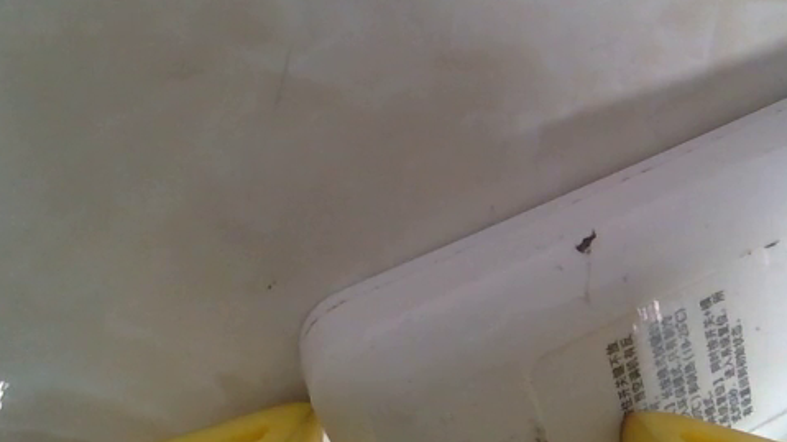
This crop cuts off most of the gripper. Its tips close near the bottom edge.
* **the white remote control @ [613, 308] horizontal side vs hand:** right
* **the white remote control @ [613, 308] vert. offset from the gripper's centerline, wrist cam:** up 2.3 cm
